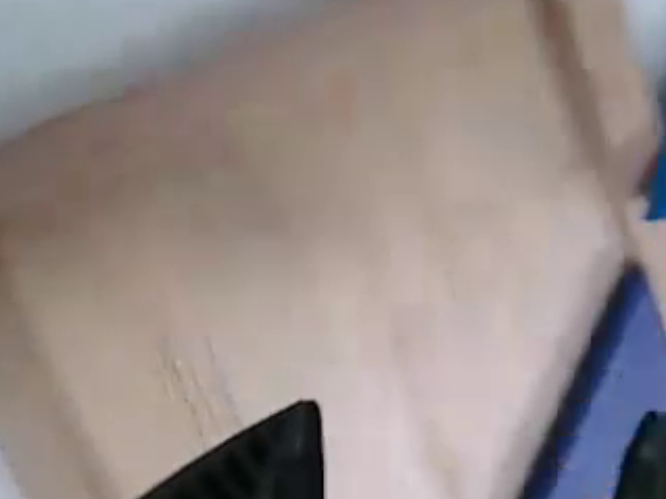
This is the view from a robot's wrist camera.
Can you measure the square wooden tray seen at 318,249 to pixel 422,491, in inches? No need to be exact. My estimate is 2 inches.
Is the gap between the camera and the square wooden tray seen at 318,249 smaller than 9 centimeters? nope
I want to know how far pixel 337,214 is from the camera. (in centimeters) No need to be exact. Pixel 337,214 sits about 16 centimeters away.
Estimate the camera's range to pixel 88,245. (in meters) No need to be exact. About 0.15 meters from the camera.
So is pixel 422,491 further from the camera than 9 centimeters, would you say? yep
